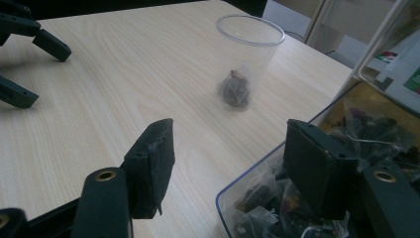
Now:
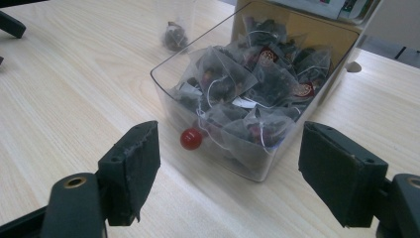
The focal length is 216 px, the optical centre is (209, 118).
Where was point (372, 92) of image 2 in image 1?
out of view
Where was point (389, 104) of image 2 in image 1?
out of view
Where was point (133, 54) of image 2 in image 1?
[182, 102]
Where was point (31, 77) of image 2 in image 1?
[63, 123]
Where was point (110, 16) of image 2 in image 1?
[161, 41]
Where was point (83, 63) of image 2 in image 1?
[124, 110]
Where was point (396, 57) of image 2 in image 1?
out of view
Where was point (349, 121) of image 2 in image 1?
out of view
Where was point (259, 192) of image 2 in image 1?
out of view
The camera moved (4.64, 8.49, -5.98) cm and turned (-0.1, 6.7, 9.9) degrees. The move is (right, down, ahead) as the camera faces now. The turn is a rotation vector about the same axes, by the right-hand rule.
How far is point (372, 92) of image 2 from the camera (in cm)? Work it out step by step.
In image 1: out of view, so can't triangulate
Depth: about 29.0 cm
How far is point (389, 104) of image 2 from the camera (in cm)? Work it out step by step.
In image 1: out of view, so can't triangulate
Depth: about 27.5 cm
